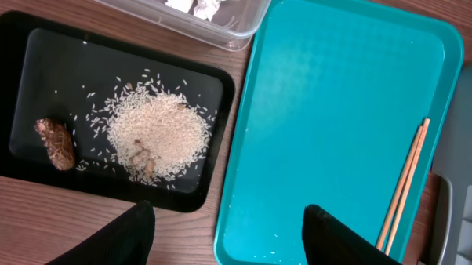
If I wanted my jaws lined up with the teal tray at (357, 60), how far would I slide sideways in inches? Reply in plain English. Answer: Should be 7.2 inches to the right.
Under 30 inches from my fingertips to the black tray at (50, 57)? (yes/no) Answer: Yes.
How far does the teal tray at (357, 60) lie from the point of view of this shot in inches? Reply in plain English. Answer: That's 14.3 inches.
